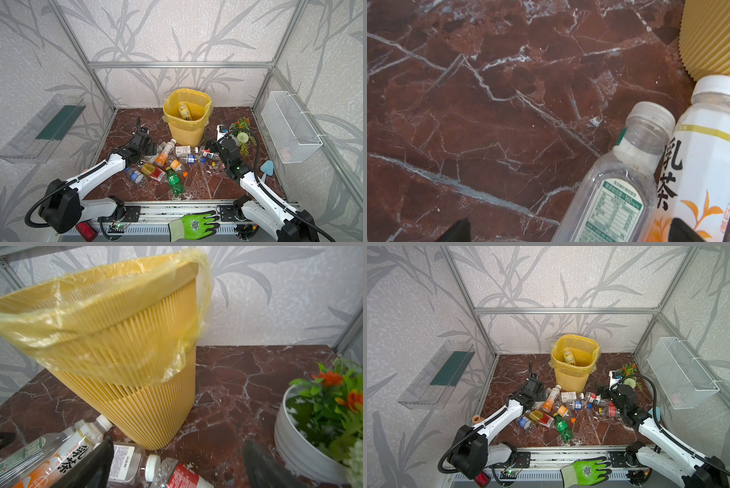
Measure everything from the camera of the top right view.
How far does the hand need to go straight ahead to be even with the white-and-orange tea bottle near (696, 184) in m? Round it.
0.05 metres.

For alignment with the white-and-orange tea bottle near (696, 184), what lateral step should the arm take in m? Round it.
Right by 0.09 metres.

